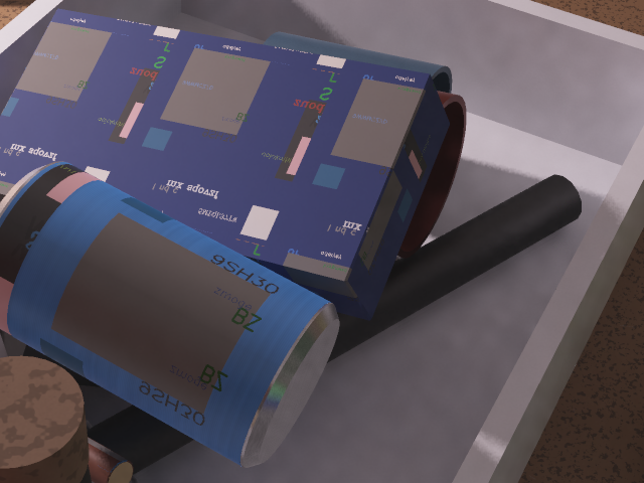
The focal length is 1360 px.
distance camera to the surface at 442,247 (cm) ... 62
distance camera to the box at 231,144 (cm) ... 54
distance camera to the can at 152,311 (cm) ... 46
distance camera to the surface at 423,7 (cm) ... 70
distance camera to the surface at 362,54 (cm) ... 65
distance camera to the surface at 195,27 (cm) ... 77
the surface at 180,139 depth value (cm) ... 54
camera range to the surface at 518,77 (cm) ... 70
